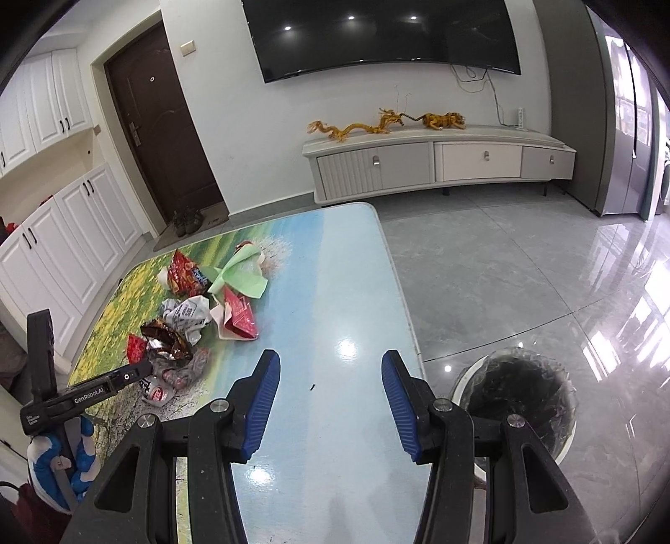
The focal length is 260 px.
Which sits closer to the camera, the table at x=335, y=272 or the dark door at x=159, y=126, in this frame?
table
Tell me the distance from the camera to the round bin at x=515, y=402. Use cm.
40
Is the low white TV cabinet at x=436, y=163 nearer the camera than the spot at pixel x=248, y=486 is? (Y/N)
N
Compared with the spot at pixel x=440, y=404, is the spot at pixel x=136, y=283 closer to the camera? (Y/N)
N
how much behind the spot at pixel x=409, y=277 is the spot at pixel x=307, y=113
Use cm.
22
The low white TV cabinet at x=436, y=163 and the table at x=335, y=272: distance (cm)?
116
